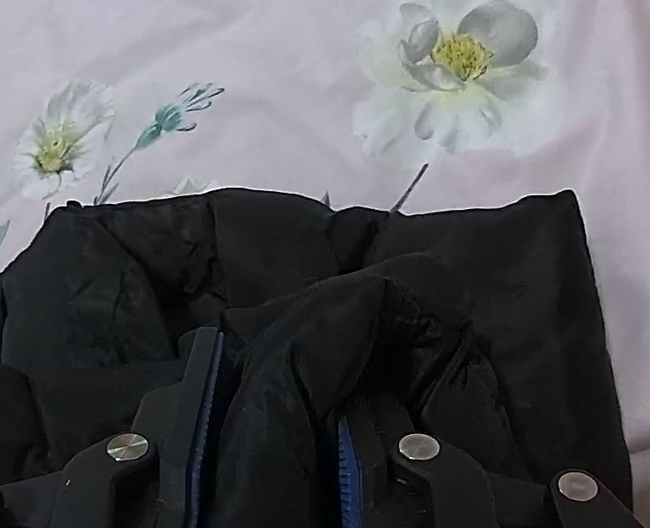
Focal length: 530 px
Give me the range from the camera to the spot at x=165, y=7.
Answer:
328 millimeters
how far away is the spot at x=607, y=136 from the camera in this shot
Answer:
178 millimeters
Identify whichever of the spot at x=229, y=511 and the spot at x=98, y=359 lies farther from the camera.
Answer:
The spot at x=98, y=359
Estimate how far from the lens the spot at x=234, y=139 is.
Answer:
266 millimeters
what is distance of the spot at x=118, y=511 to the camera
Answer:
66 millimeters
